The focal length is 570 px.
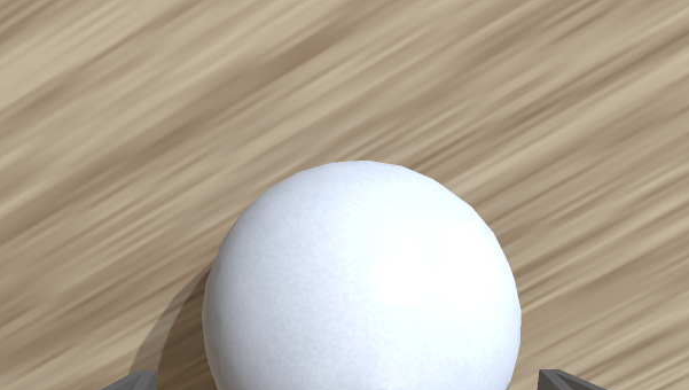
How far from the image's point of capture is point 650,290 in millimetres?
167

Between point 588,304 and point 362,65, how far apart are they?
93 millimetres

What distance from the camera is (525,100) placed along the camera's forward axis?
0.15 metres

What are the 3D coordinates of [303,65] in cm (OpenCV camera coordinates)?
(-1.1, -3.3, 14.6)

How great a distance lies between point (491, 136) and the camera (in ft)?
0.51

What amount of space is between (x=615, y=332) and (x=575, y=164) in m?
0.05

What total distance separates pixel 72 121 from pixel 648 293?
0.16 metres

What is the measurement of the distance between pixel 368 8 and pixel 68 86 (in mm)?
78

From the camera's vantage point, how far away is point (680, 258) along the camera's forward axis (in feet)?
0.55

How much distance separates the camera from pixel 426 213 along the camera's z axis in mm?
103

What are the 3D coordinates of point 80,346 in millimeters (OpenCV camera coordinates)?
(-74, 43, 155)

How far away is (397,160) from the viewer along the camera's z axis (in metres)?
0.15

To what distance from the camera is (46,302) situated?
15.1 cm

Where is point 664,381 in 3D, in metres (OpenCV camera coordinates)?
(0.093, 0.055, 0.174)

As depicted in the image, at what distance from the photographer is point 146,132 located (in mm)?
145

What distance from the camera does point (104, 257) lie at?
0.15 m
